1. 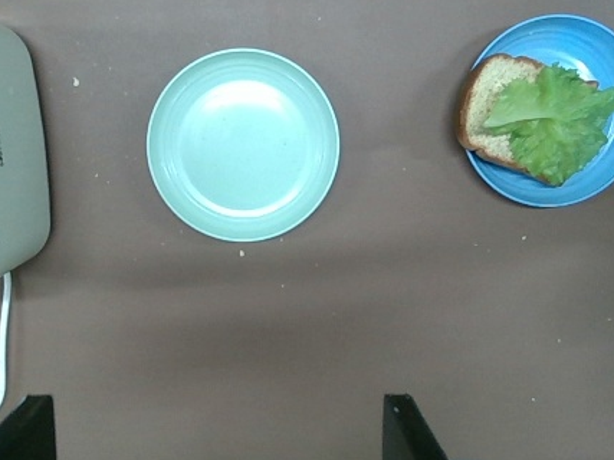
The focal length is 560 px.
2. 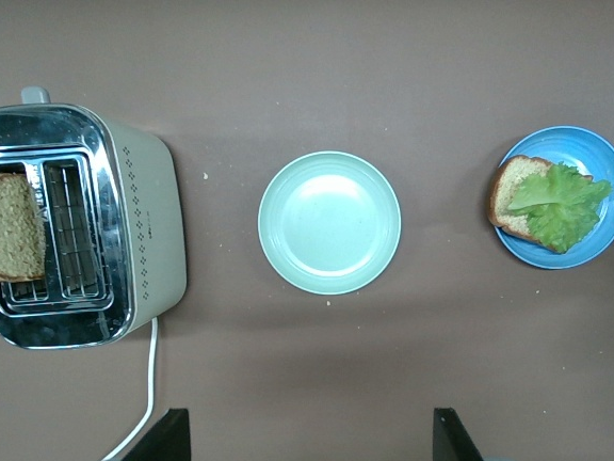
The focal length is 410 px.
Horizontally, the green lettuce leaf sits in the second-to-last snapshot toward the right.
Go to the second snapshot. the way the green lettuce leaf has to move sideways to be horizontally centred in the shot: left.
